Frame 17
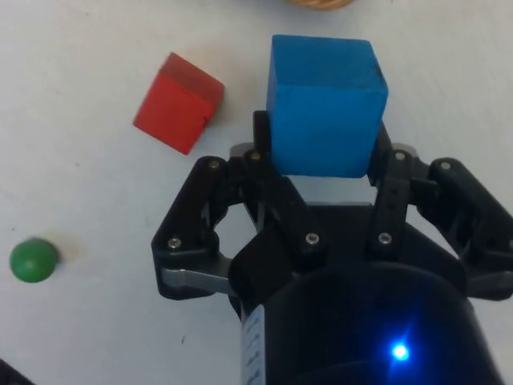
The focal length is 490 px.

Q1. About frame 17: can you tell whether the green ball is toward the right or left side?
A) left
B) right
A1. A

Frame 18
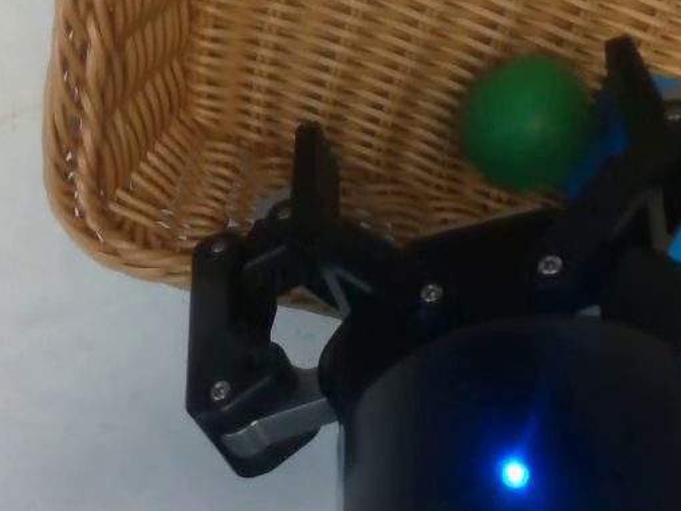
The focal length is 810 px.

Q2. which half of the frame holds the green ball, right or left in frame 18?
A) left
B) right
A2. B

